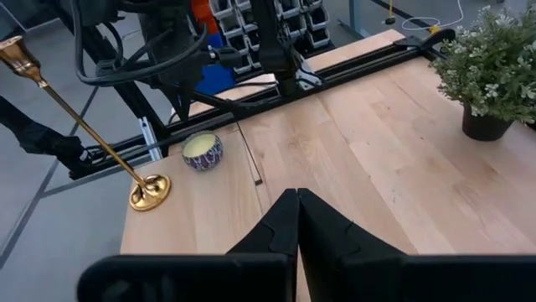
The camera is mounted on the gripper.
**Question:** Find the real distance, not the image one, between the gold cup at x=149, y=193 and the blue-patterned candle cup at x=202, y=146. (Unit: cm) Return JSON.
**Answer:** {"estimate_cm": 10.4}

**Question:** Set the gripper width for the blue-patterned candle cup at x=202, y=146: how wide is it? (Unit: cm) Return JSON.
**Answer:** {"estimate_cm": 6.0}

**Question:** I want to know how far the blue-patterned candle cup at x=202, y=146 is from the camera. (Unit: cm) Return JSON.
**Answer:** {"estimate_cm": 40.6}

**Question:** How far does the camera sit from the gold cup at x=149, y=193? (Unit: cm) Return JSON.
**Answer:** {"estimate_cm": 40.0}

